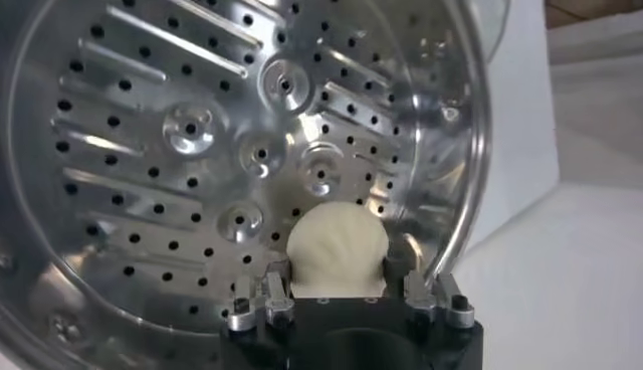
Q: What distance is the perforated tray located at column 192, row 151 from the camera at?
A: ~22.0 cm
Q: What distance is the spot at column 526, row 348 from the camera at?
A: ~39.5 cm
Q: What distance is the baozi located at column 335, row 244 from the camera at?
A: ~23.2 cm
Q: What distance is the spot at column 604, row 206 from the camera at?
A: ~56.6 cm
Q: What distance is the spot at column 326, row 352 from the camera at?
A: ~12.9 cm
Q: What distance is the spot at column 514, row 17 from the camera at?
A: ~51.7 cm
